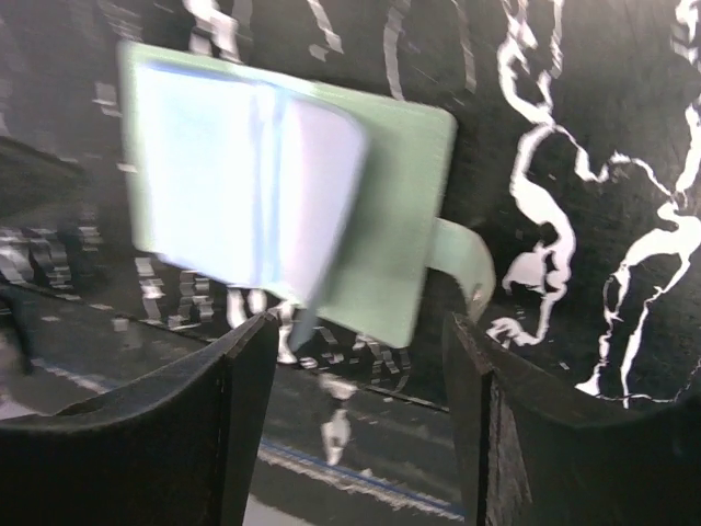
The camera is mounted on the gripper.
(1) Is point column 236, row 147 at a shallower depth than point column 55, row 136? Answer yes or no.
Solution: yes
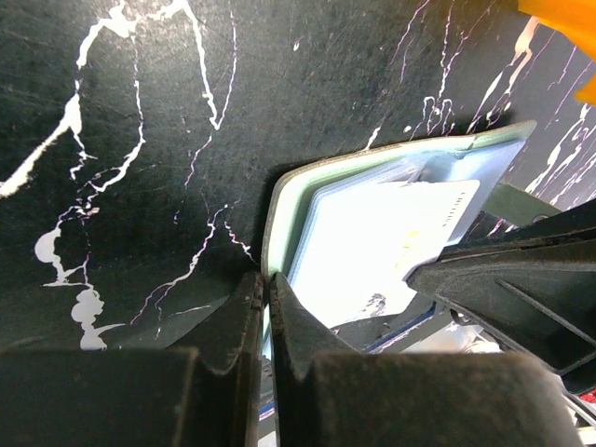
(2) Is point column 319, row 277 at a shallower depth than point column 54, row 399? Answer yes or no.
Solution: no
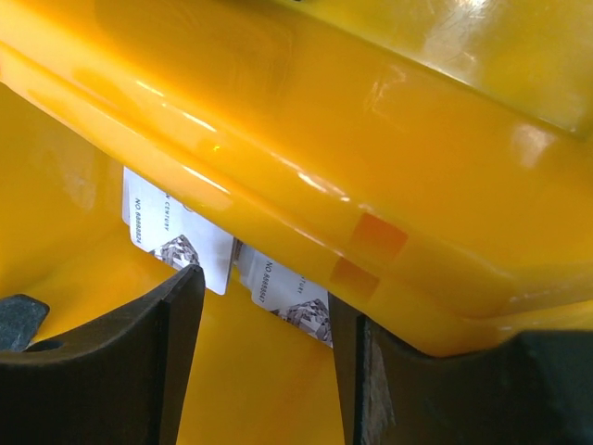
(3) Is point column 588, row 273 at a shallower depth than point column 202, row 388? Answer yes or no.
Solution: yes
